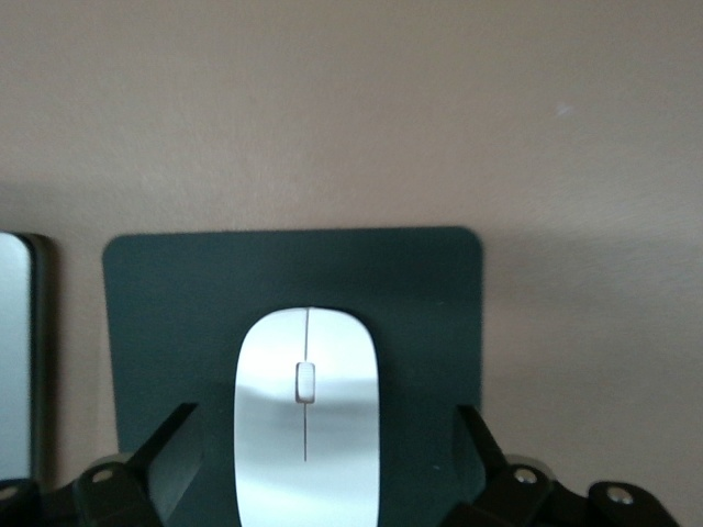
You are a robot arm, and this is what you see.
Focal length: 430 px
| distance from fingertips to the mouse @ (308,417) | 9 mm. |
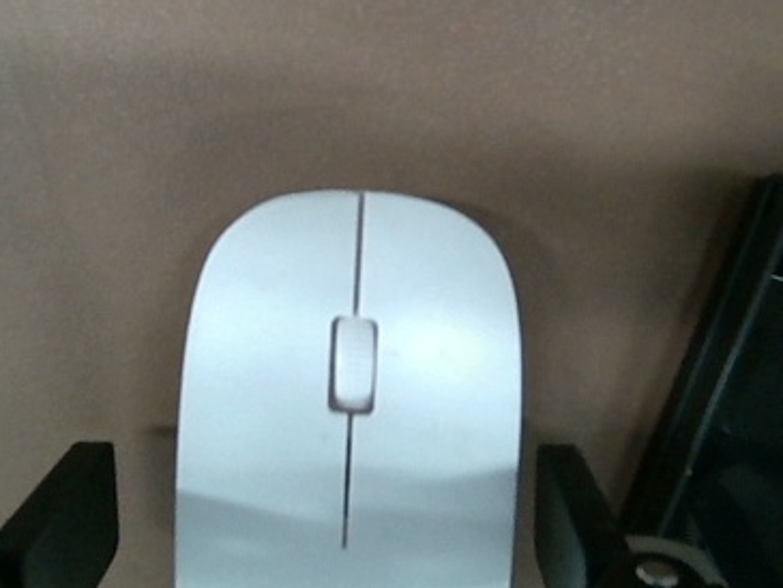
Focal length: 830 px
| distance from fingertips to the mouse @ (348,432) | 40 mm. |
